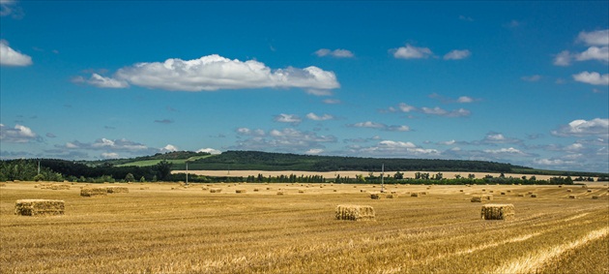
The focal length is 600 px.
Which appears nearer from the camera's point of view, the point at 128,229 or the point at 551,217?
the point at 128,229

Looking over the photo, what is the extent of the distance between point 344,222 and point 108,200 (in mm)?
20771

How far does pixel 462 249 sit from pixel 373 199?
40.2 metres

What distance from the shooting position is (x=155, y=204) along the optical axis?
38781 mm

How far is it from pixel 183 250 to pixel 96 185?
207 feet

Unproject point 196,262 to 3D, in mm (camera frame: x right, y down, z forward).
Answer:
(-2450, 2857, 13633)

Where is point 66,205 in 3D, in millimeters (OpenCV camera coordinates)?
(-14192, 4088, 35719)

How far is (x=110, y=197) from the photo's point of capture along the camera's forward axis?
48.4m

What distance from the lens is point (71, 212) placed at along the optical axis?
3094 cm

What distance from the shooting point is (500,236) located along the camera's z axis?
2031 centimetres

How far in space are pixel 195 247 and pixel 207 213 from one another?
15.6 metres

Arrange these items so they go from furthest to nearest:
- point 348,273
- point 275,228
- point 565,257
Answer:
1. point 275,228
2. point 565,257
3. point 348,273

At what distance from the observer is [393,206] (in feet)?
144

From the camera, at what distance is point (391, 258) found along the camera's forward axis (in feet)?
47.0

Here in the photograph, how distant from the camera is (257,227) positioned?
79.7 feet

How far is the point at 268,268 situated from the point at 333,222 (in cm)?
1551

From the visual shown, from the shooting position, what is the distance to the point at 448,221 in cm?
2950

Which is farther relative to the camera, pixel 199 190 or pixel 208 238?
pixel 199 190

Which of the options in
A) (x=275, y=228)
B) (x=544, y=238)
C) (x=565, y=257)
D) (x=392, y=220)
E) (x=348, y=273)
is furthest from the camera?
(x=392, y=220)

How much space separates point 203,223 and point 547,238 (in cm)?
1385

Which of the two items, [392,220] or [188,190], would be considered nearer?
[392,220]

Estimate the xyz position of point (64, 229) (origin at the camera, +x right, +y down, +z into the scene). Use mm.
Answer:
(-8631, 3334, 21547)

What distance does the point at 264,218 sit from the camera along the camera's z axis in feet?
96.8
